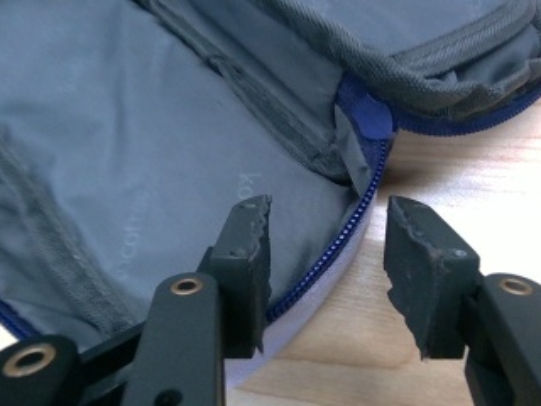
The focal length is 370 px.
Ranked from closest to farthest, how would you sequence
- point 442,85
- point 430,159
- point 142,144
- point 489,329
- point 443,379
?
point 489,329 < point 442,85 < point 443,379 < point 430,159 < point 142,144

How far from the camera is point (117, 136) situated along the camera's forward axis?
0.159 m

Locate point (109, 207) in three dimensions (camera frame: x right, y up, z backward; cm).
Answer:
(-6.0, -0.2, -14.2)

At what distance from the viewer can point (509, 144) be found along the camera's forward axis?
0.127m

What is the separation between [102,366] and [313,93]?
0.085m

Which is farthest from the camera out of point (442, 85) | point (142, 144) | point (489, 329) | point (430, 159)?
point (142, 144)

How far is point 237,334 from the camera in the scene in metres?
0.076

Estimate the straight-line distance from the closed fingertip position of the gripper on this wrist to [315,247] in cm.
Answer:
0.8

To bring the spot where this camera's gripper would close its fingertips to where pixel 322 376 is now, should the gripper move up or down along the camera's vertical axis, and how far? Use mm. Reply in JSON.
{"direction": "down", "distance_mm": 51}

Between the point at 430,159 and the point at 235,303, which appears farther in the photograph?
the point at 430,159

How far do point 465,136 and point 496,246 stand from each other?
42mm

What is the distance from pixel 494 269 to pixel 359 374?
0.057 m

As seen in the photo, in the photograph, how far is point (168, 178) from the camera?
0.144 m

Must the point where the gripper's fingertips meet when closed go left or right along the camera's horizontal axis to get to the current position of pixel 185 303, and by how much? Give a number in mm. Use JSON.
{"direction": "left", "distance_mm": 32}

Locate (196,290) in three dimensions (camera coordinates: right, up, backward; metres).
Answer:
(-0.013, -0.016, -0.069)

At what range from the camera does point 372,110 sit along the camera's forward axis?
0.089 m

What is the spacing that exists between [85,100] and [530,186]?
0.184 meters

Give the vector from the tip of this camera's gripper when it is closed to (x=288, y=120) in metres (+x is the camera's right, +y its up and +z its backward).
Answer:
(-0.011, 0.035, -0.018)

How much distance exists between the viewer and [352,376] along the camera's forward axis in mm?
119

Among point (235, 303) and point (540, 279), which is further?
point (540, 279)

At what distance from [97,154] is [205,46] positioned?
0.210 ft

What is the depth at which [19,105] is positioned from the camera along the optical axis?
0.172 m

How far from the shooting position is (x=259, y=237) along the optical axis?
80 mm

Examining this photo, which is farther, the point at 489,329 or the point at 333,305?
the point at 333,305

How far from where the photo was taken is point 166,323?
0.061 m

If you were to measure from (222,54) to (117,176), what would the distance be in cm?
6.5

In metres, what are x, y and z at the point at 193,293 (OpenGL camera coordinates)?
(-0.014, -0.017, -0.069)
